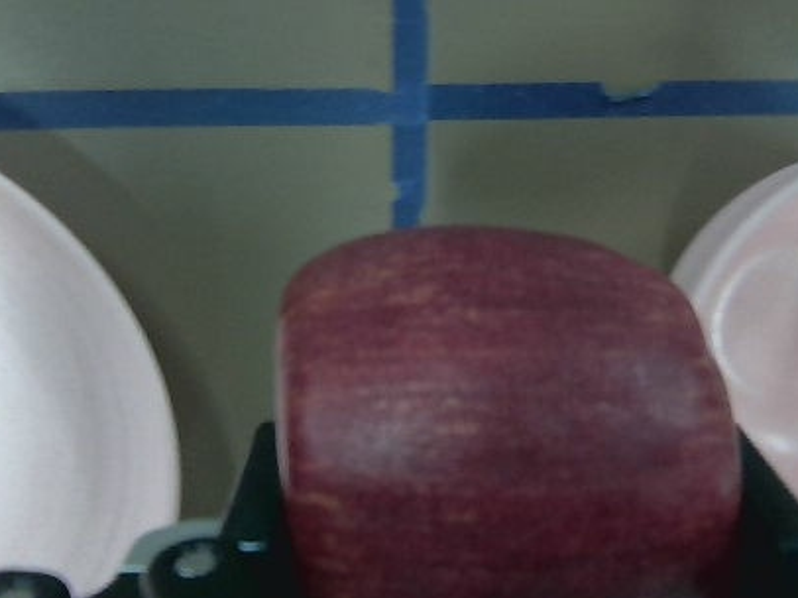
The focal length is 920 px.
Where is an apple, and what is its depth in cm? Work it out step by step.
Location: (510, 447)
Opposite edges: (284, 483), (738, 462)
Size in the image = sqrt((738 - 284)**2 + (483 - 462)**2) = 454 px
Real size ~ 6.3 cm
Distance from the camera = focal length * real size / size in the image = 920 * 6.3 / 454 = 12.8 cm
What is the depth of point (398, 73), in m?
0.250
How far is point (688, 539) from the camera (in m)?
0.121
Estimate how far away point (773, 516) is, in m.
0.120
